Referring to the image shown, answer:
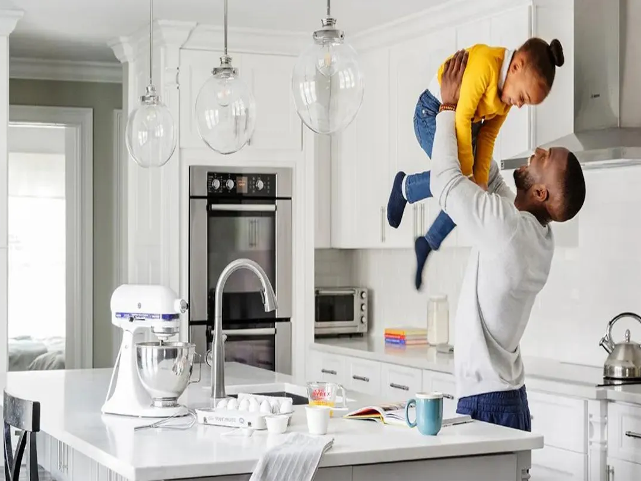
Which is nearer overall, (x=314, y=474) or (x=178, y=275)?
(x=314, y=474)

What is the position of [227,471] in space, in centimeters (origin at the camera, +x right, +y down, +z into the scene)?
(-20, 50, 235)

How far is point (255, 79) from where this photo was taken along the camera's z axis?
5.71m

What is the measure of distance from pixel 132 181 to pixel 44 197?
115 cm

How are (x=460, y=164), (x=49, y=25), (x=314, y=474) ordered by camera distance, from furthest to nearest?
(x=49, y=25) > (x=460, y=164) > (x=314, y=474)

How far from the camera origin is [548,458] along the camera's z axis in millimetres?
4007

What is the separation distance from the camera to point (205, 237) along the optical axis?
563 centimetres

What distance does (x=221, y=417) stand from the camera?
2770 mm

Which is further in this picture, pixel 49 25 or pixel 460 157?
pixel 49 25

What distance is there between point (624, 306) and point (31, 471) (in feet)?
9.17

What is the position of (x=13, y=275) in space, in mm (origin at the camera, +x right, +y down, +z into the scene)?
(-1907, 216, 6696)

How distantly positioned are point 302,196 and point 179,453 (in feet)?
11.6

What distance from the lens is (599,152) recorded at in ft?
12.9

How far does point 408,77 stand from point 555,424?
2.11m

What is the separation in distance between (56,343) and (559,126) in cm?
374

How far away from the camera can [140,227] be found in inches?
228

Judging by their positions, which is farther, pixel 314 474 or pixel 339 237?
pixel 339 237

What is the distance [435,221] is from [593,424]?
91cm

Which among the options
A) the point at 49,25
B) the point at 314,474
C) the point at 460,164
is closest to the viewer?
the point at 314,474

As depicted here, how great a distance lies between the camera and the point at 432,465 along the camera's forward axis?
2586 millimetres

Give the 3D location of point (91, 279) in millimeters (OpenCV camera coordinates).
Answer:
(-1435, 243, 6738)

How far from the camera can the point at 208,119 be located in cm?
305

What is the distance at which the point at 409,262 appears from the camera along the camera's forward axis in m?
5.93
